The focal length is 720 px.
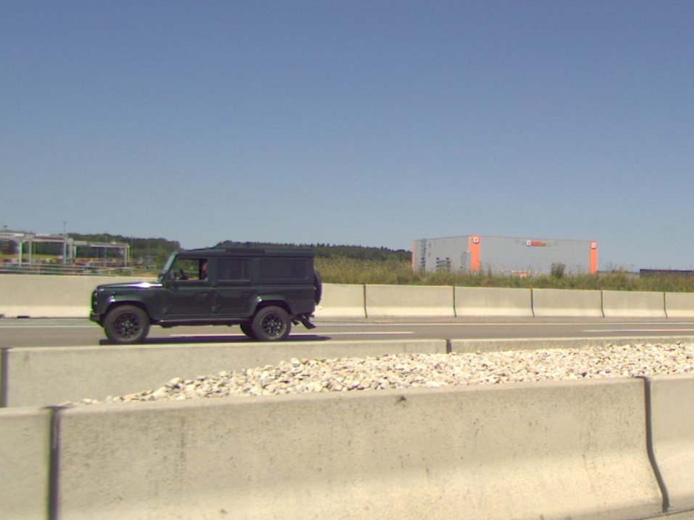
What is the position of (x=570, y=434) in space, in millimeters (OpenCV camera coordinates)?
(1422, 1076, 4402)

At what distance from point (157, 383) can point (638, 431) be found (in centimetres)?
366

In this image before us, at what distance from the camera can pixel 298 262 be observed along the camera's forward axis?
1643 cm

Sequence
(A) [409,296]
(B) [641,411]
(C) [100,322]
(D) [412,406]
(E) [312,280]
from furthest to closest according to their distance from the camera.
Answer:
(A) [409,296] > (C) [100,322] > (E) [312,280] > (B) [641,411] > (D) [412,406]

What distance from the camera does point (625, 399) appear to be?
14.9 ft

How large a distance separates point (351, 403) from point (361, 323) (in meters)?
12.6

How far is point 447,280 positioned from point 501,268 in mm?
3092

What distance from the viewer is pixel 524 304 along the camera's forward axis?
91.1 feet

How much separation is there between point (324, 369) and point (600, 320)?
2058 centimetres

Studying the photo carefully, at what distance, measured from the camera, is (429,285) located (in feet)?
86.7

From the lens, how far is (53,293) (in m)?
22.7

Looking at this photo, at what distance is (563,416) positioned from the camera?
4399mm

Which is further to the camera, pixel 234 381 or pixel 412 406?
pixel 234 381

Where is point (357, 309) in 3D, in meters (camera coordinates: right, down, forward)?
(0.28, 1.07, 16.53)

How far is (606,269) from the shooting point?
111 feet

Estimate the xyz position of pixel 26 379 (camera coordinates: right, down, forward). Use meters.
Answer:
(-2.23, 0.84, 5.69)

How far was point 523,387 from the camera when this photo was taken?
432cm

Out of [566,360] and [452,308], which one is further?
[452,308]

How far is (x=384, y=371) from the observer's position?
5356 mm

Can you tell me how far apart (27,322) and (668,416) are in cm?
1928

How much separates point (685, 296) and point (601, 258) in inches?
194

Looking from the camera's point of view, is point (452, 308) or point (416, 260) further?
point (416, 260)

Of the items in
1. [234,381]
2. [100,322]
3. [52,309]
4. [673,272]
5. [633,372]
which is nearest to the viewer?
[633,372]
